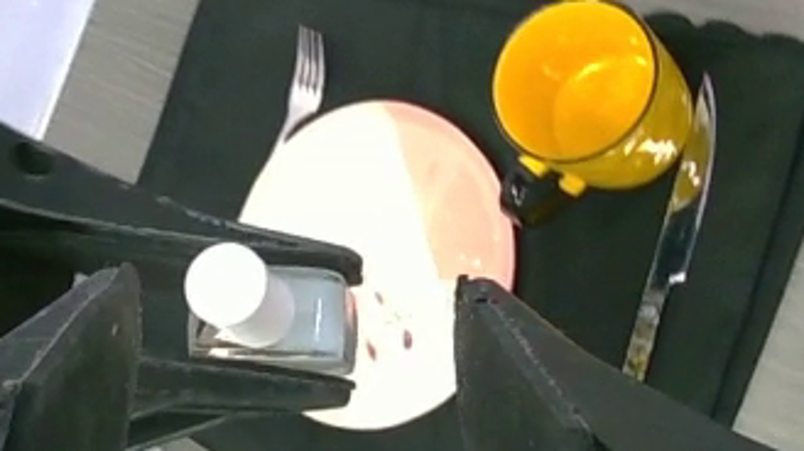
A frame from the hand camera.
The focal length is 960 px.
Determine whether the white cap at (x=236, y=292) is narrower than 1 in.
yes
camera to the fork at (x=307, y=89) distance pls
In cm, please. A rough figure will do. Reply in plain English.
Relative to the camera, the fork at (x=307, y=89) sits at a depth of 68 cm.
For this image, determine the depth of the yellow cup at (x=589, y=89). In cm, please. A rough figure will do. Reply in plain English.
The range from the camera to the yellow cup at (x=589, y=89) is 55 cm.
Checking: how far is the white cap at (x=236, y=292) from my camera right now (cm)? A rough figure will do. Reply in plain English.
Looking through the camera, the white cap at (x=236, y=292) is about 18 cm away.
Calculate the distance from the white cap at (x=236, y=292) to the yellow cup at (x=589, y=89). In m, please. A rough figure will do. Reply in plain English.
The straight-line distance between the white cap at (x=236, y=292) and the yellow cup at (x=589, y=89) is 0.42 m.
